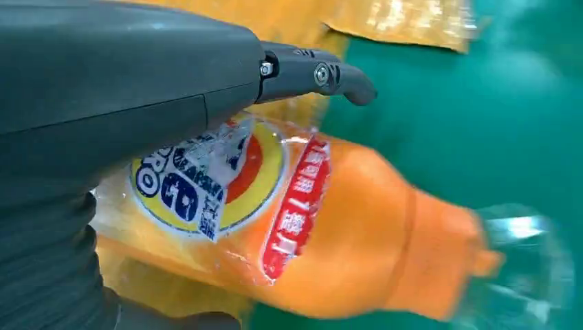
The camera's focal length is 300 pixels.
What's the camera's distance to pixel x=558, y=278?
14.2 centimeters

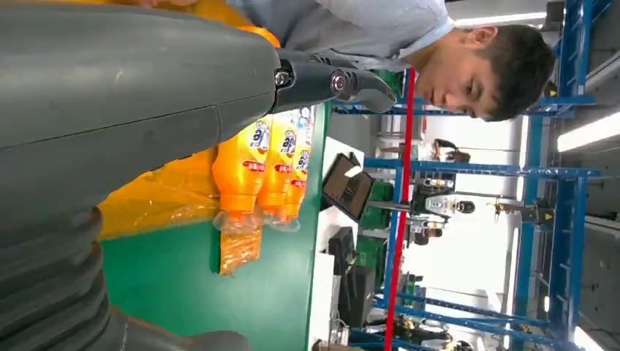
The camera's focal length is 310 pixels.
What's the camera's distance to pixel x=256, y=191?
45.0 centimeters

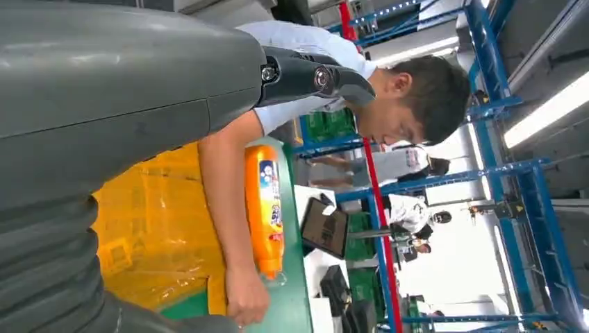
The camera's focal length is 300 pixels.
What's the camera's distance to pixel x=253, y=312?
48.7 centimeters

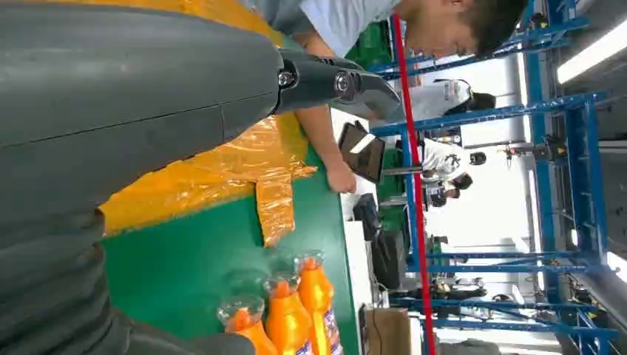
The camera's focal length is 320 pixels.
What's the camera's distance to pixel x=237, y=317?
41.5 centimeters

